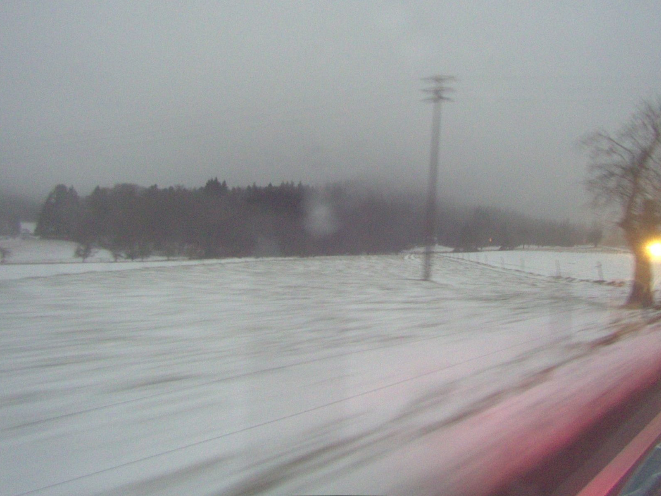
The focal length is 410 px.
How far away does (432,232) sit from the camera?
85.6ft

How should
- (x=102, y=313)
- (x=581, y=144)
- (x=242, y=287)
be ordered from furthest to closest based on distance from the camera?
(x=242, y=287) → (x=581, y=144) → (x=102, y=313)

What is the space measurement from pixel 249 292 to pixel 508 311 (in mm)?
11190

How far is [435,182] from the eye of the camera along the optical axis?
26.1 m

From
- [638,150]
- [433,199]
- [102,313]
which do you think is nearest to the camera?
[102,313]

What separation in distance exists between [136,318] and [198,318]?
1872 millimetres

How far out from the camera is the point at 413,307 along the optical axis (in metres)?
12.0

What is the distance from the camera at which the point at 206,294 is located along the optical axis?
1809 centimetres

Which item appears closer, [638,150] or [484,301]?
[484,301]

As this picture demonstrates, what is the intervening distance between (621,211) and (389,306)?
429 inches

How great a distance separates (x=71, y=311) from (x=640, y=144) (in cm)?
2098

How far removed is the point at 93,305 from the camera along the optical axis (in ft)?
49.3

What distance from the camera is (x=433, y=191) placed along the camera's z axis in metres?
26.1

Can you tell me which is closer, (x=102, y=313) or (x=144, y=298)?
(x=102, y=313)

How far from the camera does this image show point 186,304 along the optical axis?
1468cm

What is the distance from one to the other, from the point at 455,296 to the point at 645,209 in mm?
7149

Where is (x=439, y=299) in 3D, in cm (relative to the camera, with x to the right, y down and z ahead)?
(393, 176, 1465)

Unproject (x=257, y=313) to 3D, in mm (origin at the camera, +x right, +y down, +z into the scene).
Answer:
(-2120, 1846, 12129)

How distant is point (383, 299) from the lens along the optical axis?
49.2 ft

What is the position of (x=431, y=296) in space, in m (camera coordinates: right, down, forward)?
(4.12, 1.87, 16.52)

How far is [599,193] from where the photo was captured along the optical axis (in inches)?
699

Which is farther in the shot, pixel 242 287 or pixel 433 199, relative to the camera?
pixel 433 199

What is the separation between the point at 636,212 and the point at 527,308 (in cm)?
758
